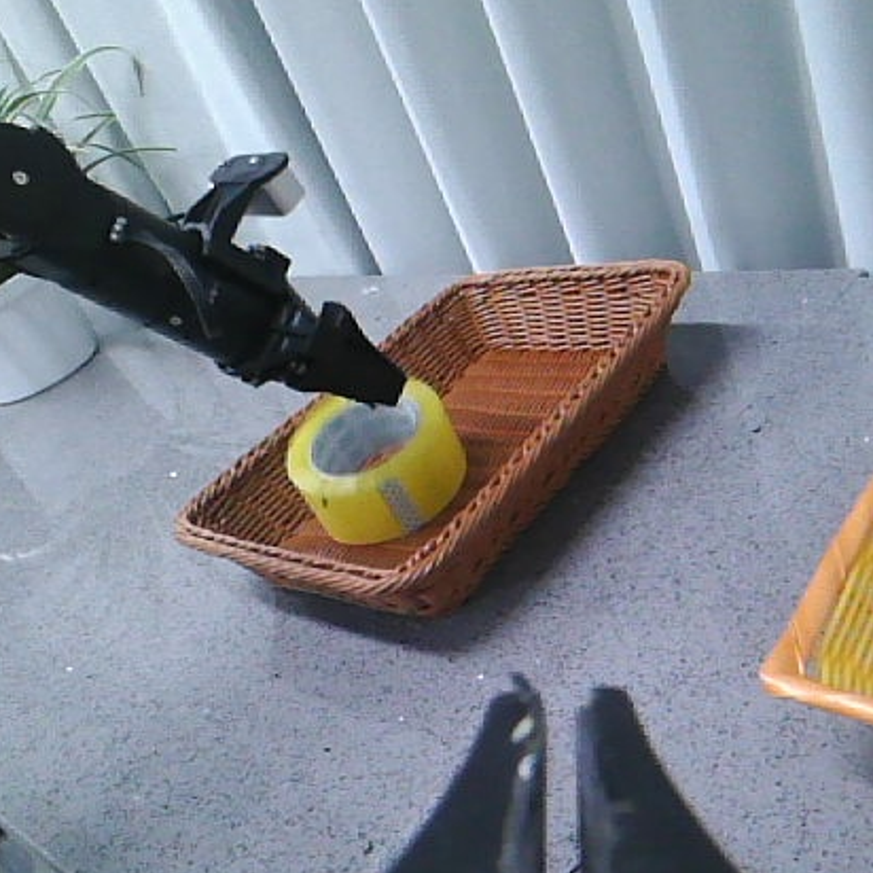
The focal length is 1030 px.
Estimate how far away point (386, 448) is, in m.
0.69
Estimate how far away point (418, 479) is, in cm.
65.7
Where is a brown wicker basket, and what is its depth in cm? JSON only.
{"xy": [539, 357], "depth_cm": 82.0}
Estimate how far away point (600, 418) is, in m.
0.66
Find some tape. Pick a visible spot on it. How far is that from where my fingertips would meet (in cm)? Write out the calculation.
Where the fingertips would meet: pixel (550, 763), depth ≈ 11.7 cm
Tape: pixel (378, 471), depth ≈ 64.1 cm
Forward = object depth - fingertip depth = 64.1 - 11.7 = 52.4 cm
Right of the fingertips ≈ -10.4 cm
Down from the fingertips ≈ -3.8 cm
Straight-line distance = sqrt(forward^2 + right^2 + down^2) = sqrt(52.4^2 + (-10.4)^2 + (-3.8)^2) = 53.6 cm
